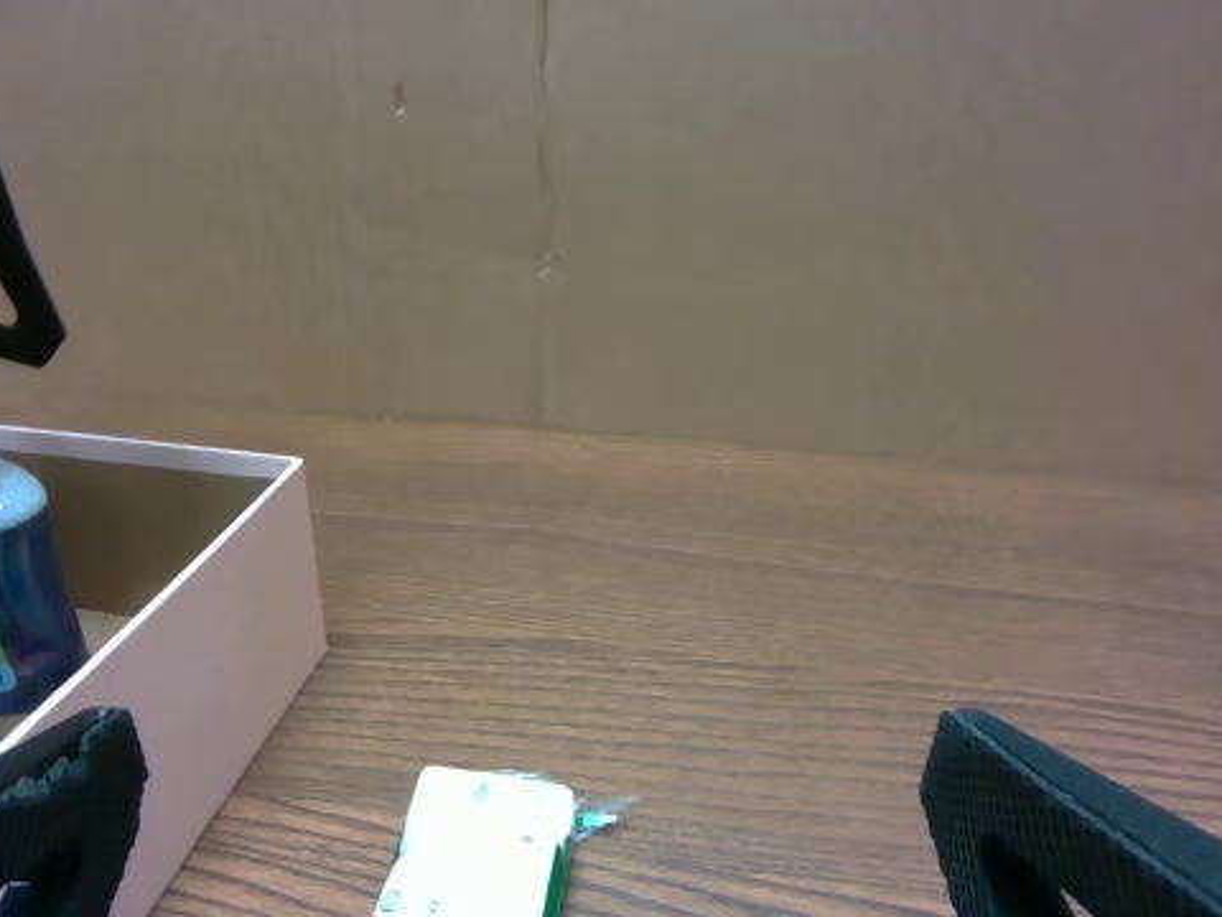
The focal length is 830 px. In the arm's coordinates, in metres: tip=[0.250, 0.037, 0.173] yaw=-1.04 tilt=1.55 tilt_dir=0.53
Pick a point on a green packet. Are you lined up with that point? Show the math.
Green packet: pixel (497, 824)
Spot straight below the gripper: below the picture
Error right in the picture ≈ -0.007 m
Error up in the picture ≈ 0.128 m
Picture right, in the arm's axes = (cos(yaw), sin(yaw)) = (cos(-1.04), sin(-1.04)) = (0.506, -0.862)
Picture up, in the arm's axes = (-sin(yaw), cos(yaw)) = (0.862, 0.506)
Move = error right × picture right + error up × picture up = -0.007 × (0.506, -0.862) + 0.128 × (0.862, 0.506) = (0.107, 0.071) m
Goal = tip + move = (0.250, 0.037) + (0.107, 0.071) = (0.357, 0.108) m
Distance to move = √(0.107² + 0.071²) = 0.128 m
Lined up (within 0.02 m)? 0.128 ≥ 0.02, so no
